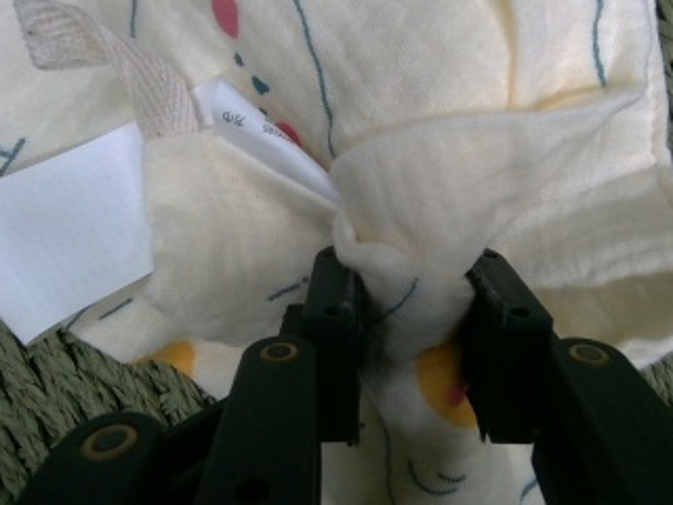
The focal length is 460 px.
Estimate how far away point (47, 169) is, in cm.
9.5
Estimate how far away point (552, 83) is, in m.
0.090
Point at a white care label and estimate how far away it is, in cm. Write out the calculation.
Location: (38, 247)
Endpoints: (25, 168), (84, 308)
Apparent size = sqrt((84 - 25)**2 + (308 - 168)**2) = 152 px
Actual size ~ 3.2 cm
Distance = focal length * actual size / apparent size = 460 * 3.2 / 152 = 9.7 cm
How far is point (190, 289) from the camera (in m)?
0.096
